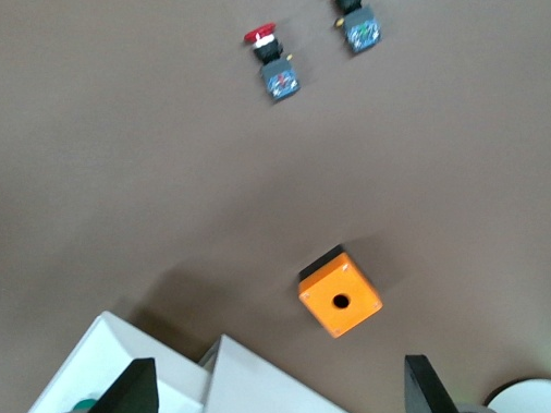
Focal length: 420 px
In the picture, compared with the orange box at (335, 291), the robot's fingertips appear lower.
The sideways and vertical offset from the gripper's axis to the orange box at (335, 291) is 4.7cm to the right and 7.7cm down.
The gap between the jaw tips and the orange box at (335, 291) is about 35.1cm.
